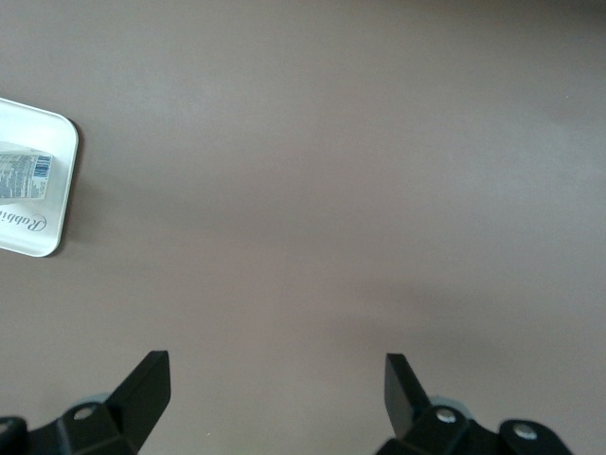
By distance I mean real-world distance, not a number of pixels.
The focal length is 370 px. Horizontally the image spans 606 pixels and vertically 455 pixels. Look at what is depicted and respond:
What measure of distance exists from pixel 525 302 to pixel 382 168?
0.318 metres

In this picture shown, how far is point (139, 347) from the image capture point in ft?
1.941

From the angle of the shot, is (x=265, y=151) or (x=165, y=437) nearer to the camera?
(x=265, y=151)

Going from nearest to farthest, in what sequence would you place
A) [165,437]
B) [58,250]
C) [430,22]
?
[430,22] → [58,250] → [165,437]

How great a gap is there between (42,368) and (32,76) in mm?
458

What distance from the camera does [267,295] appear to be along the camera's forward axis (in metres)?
0.579

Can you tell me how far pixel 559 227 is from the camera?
22.17 inches

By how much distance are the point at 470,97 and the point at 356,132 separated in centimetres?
17.4

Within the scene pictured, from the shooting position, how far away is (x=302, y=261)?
22.46 inches

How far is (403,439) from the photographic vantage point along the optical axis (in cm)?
9.3

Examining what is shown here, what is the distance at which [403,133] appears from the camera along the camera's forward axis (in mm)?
542

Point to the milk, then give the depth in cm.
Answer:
[23,176], 53.4 cm

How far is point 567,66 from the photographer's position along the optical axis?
0.529 m

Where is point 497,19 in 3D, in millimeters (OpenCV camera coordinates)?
(275, -299, 519)

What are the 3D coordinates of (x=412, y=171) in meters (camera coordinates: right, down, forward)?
(0.161, -0.087, 0.550)

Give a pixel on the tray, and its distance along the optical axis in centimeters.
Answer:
[52,180], 54.9 centimeters

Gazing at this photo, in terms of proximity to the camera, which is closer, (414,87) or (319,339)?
(414,87)

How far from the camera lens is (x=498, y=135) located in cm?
54.3

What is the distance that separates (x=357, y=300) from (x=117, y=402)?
49.1 cm
